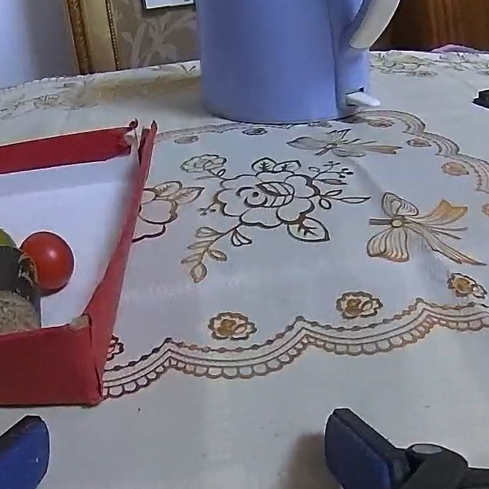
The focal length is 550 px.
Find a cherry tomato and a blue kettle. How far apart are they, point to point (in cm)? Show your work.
Cherry tomato: pixel (50, 254), depth ~ 23.1 cm
Blue kettle: pixel (288, 15), depth ~ 35.5 cm
Offset across the image ~ 22.9 cm
Depth offset = 35.5 - 23.1 = 12.4 cm
Distance = sqrt(offset across the image**2 + depth offset**2) = sqrt(22.9**2 + 12.4**2) = 26.0 cm
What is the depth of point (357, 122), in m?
0.389
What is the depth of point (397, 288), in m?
0.216
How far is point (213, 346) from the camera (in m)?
0.201
